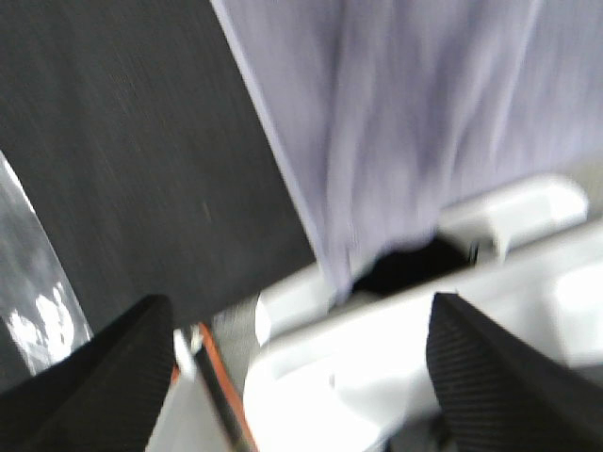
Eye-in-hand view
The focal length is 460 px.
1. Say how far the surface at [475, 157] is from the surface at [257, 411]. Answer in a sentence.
It comes to 35.6 cm.
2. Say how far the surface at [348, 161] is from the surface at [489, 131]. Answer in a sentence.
It comes to 7.6 cm.
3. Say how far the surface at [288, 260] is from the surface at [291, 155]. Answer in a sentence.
It comes to 6.1 cm.
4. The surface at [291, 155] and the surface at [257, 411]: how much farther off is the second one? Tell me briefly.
Something like 22.8 cm.
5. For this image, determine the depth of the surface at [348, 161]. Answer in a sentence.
I'd say 25.2 cm.
